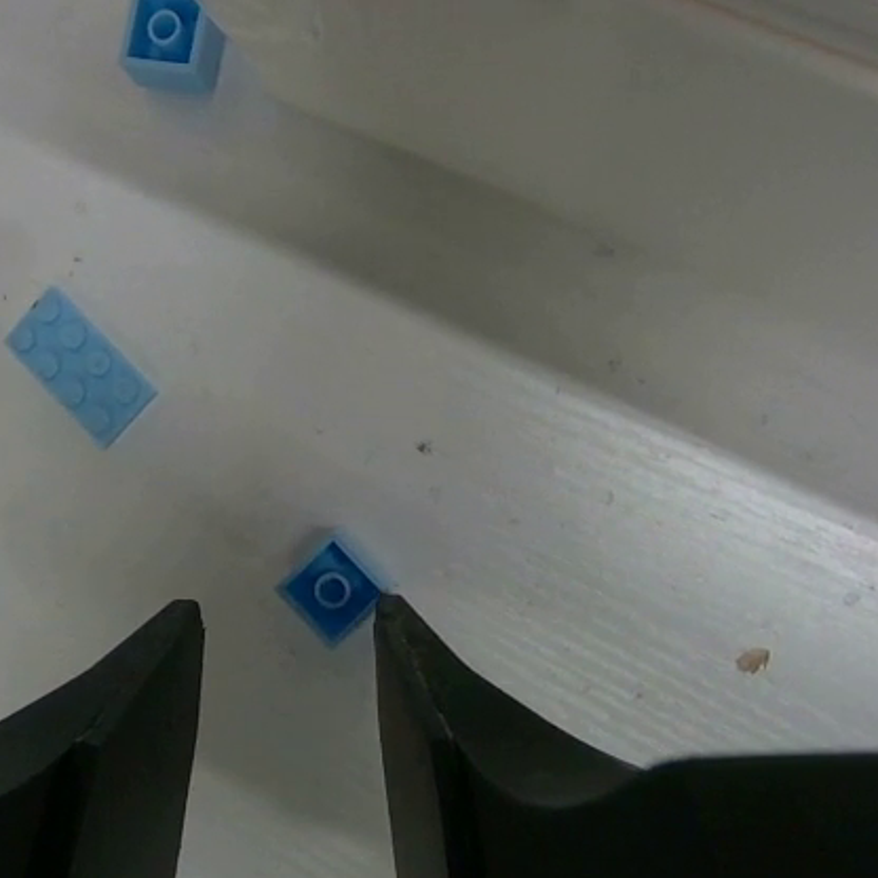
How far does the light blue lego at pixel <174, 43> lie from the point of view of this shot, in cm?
~15.6 centimetres.
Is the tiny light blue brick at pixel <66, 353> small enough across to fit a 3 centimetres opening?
Yes.
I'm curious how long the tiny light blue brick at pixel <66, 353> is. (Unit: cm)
~3.1 centimetres.
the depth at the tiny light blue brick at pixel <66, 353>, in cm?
~17.0 centimetres.
